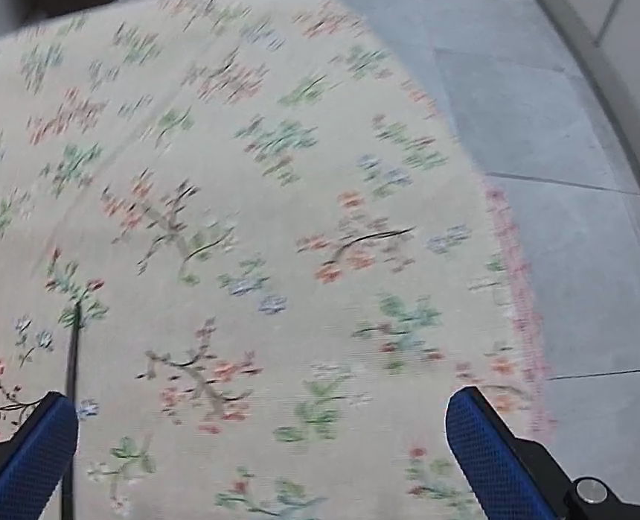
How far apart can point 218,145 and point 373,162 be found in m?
0.092

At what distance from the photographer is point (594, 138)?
70.1cm

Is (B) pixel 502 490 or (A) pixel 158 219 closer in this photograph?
(B) pixel 502 490

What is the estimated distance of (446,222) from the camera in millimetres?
255

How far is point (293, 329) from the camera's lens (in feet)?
0.724

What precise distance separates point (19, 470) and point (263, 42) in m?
0.318

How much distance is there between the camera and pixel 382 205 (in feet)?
0.831

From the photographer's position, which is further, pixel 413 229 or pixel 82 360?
pixel 413 229

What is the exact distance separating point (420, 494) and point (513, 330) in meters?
0.097

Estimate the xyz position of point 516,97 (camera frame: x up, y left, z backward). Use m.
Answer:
(0.286, -0.357, -0.728)

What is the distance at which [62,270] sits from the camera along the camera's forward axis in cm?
22.8

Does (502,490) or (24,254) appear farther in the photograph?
(24,254)

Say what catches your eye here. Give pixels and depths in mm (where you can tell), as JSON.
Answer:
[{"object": "floral tablecloth", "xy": [271, 223], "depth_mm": 242}, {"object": "black chopstick", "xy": [69, 477]}]

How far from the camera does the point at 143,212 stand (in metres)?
0.244

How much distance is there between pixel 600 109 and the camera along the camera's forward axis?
2.447ft

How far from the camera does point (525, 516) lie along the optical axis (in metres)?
0.070

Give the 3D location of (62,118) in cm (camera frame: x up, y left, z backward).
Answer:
(10.1, 17.7, -27.3)

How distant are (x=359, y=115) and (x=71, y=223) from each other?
0.623 feet
